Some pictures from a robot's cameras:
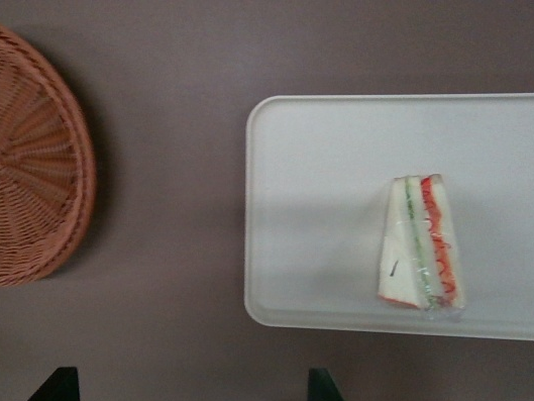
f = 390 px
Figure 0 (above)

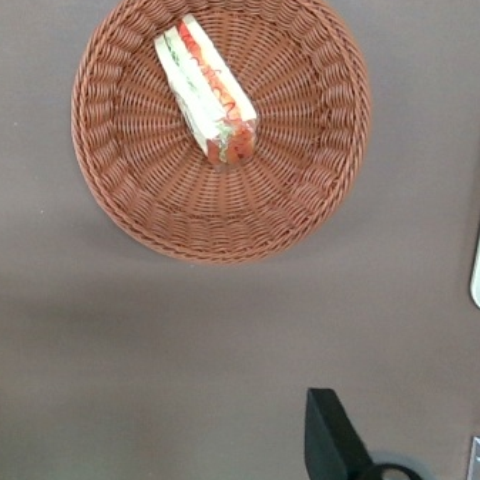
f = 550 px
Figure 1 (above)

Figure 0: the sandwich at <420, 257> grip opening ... 0.07 m
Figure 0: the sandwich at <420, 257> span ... 0.13 m
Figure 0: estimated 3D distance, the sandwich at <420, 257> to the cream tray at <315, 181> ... 0.13 m
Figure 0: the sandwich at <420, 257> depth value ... 0.39 m
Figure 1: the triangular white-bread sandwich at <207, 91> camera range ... 0.48 m
